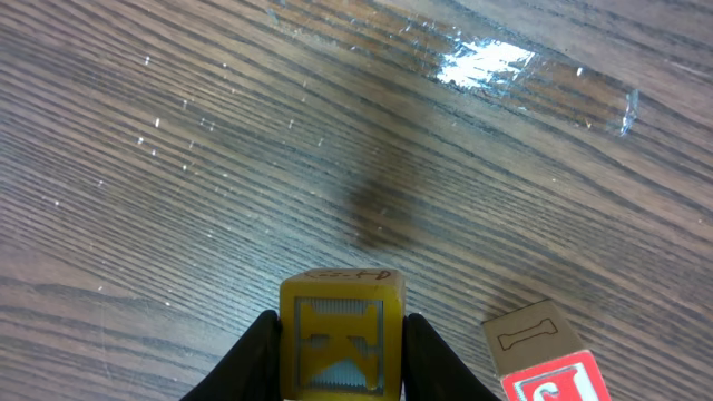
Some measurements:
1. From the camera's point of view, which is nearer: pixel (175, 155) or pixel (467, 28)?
I'd say pixel (467, 28).
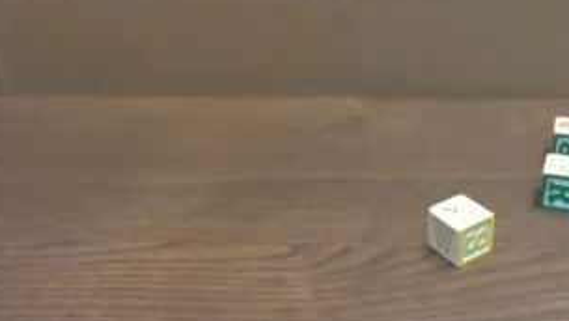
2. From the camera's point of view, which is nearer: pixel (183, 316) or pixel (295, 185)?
I'd say pixel (183, 316).
